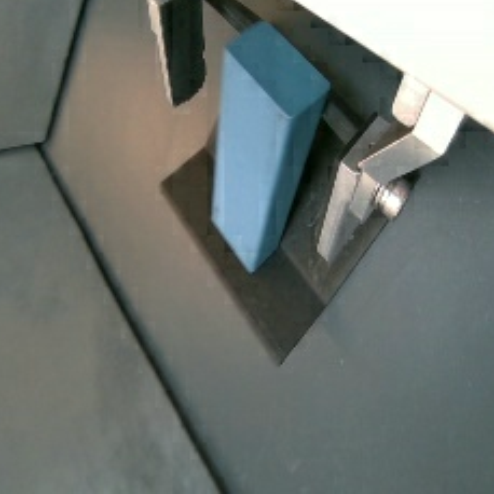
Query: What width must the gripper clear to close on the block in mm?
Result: ~44 mm
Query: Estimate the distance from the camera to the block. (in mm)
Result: ~129 mm
